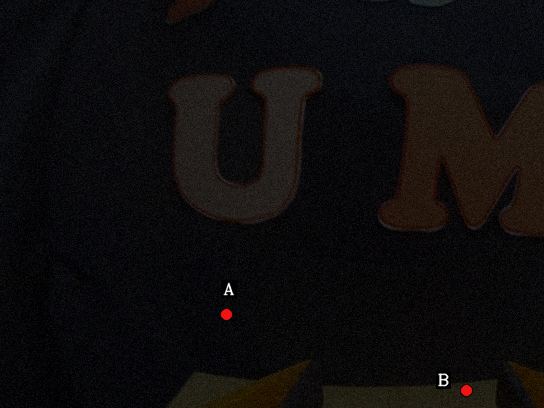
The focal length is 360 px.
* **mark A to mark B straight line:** 52 cm
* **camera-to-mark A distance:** 68 cm
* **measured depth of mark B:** 56 cm
